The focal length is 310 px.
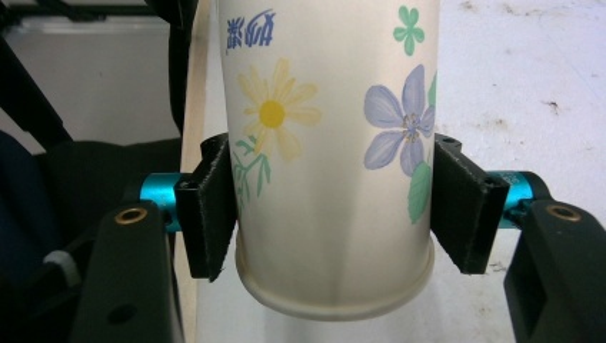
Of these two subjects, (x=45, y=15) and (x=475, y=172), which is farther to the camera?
(x=45, y=15)

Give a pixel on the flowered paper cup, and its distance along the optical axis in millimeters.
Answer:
(329, 150), 75 millimeters

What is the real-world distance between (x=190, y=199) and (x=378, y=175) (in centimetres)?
4.6

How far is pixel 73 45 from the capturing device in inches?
46.08

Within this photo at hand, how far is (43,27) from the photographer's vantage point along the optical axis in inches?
47.61

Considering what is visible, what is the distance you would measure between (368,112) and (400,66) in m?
0.01

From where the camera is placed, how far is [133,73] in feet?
3.63

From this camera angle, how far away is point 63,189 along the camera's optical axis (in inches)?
10.86

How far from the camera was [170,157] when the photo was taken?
322 mm

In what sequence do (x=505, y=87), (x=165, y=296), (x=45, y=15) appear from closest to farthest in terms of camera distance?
(x=165, y=296), (x=505, y=87), (x=45, y=15)

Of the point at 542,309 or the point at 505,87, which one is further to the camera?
the point at 505,87

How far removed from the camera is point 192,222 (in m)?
0.08

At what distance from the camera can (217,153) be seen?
92mm

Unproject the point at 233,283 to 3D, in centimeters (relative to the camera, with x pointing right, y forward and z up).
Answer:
(-3.6, 16.1, -5.9)

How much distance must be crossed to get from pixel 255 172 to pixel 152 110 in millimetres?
1071

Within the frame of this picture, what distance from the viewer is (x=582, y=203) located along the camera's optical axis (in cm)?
19.1

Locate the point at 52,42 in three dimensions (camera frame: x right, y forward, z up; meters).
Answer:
(-0.953, 1.172, 0.490)

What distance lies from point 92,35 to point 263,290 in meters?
1.50
